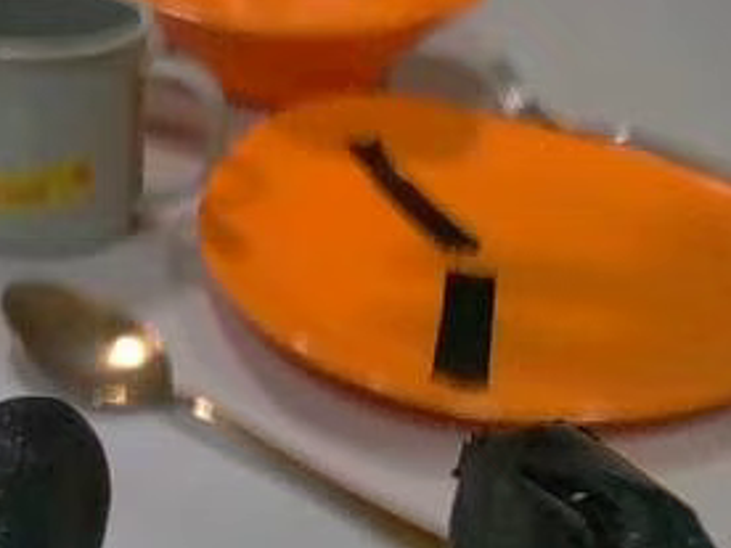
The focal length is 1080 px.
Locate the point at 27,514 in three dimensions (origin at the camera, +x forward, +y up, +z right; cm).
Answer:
(7.5, -1.8, -2.4)

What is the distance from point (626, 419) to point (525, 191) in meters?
0.147

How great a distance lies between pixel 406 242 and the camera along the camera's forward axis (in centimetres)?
40.7

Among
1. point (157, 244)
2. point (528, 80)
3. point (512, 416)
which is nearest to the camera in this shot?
point (512, 416)

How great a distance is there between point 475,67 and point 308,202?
189 mm

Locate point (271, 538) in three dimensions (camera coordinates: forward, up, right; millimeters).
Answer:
(283, -70, -25)

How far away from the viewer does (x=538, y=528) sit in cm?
8.4

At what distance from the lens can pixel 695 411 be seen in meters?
0.347

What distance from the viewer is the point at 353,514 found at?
0.293m

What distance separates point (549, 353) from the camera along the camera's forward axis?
0.355 meters

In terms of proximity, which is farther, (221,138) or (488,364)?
(221,138)

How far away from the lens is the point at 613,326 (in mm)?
377

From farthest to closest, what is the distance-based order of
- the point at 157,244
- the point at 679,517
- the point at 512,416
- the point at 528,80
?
the point at 528,80, the point at 157,244, the point at 512,416, the point at 679,517

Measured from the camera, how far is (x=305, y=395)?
332 millimetres

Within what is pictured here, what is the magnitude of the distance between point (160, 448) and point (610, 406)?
0.129 meters

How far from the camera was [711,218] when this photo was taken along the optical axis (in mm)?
440

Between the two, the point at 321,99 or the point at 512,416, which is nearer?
the point at 512,416

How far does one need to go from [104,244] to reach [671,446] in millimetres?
202

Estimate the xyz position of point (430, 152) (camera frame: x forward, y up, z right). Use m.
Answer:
(0.462, 0.049, 0.025)

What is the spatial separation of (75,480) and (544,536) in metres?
0.037

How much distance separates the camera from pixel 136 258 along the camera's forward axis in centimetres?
38.4

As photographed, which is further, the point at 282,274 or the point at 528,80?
the point at 528,80
